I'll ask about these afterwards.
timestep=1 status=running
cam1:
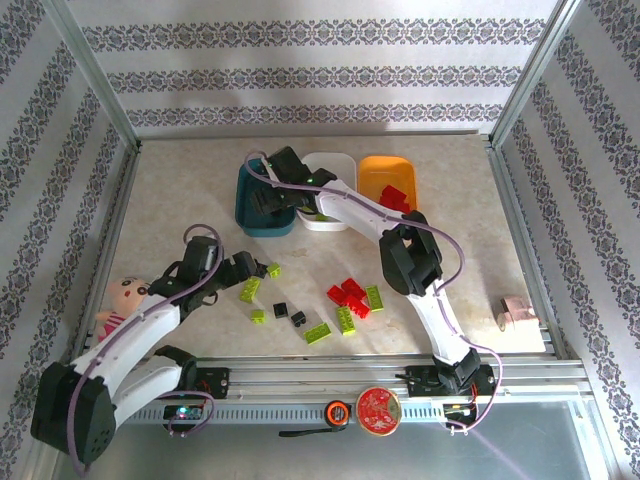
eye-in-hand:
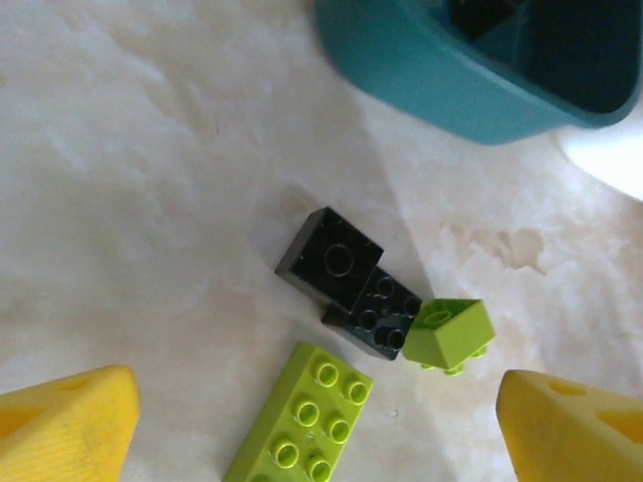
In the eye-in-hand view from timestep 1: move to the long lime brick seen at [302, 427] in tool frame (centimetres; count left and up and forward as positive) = (0.6, -5.7, 3.5)
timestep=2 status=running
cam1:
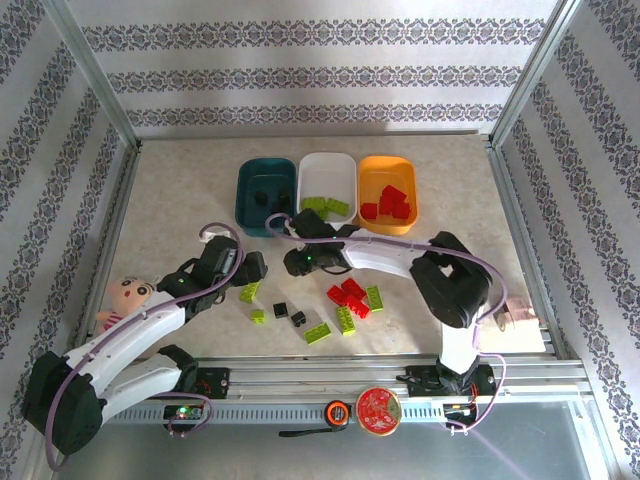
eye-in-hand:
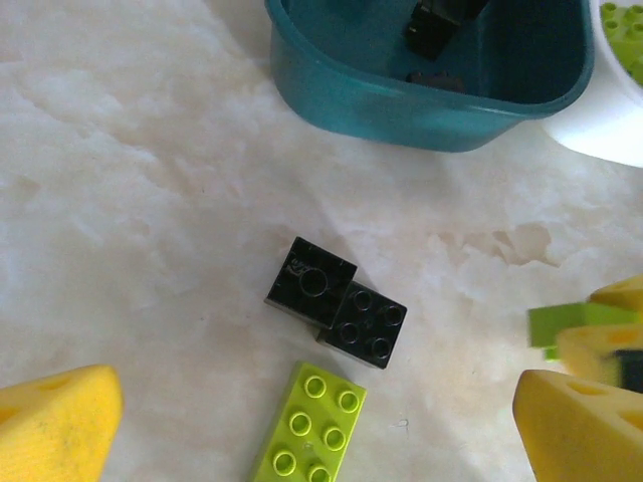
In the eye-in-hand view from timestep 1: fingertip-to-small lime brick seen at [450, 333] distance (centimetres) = 9.5
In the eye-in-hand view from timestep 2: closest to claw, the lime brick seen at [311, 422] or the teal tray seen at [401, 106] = lime brick
